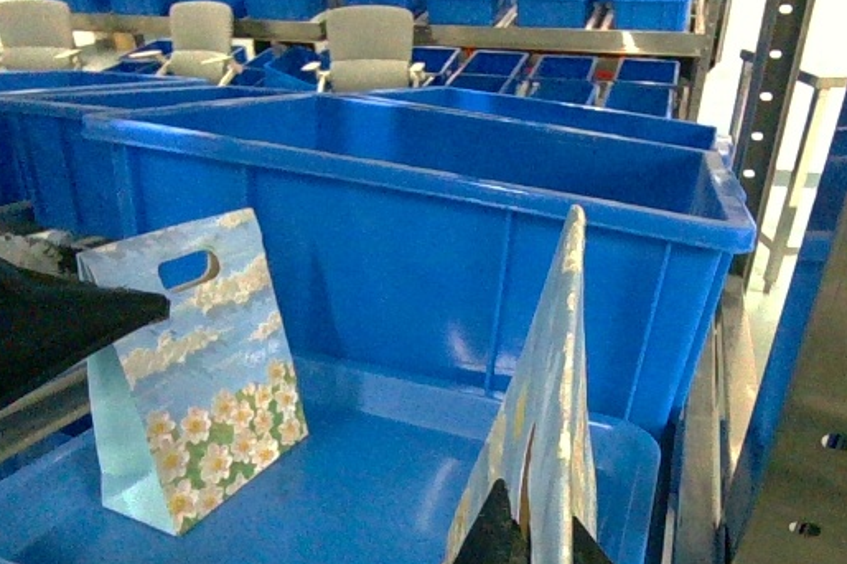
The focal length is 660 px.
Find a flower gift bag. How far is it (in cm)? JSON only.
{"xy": [196, 373], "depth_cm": 35.9}
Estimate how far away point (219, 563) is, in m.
0.34
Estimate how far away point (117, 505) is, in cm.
36.8
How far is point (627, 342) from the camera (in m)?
0.43
